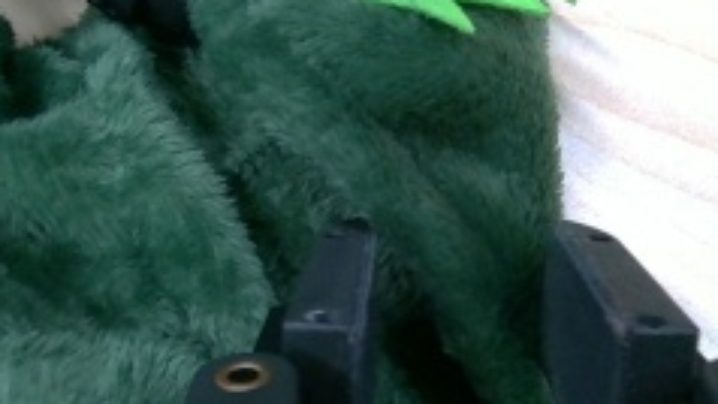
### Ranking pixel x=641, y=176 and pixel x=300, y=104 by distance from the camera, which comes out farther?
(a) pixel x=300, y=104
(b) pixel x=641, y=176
b

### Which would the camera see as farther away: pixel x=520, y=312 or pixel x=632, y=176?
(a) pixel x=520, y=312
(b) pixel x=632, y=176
b

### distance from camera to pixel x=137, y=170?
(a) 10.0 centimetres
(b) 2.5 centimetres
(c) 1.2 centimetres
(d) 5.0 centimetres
a

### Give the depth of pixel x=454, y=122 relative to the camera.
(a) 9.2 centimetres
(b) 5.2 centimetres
a

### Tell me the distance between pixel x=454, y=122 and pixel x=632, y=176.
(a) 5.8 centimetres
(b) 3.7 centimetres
a

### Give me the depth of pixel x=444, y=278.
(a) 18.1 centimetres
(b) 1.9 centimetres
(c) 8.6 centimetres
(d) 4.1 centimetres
c

